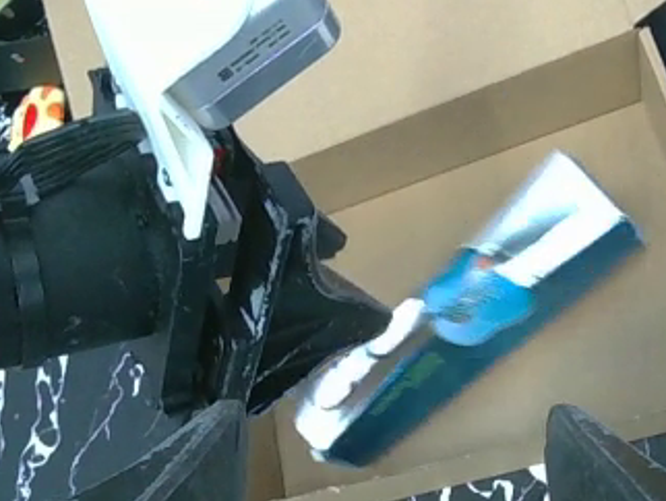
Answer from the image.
depth order point column 664, row 168 vs point column 214, row 309 - farther ... Point column 664, row 168
nearer to lens (point column 286, row 61 / point column 15, row 408) ... Point column 286, row 61
distance point column 15, row 408 to point column 214, row 309 ... 37.4 cm
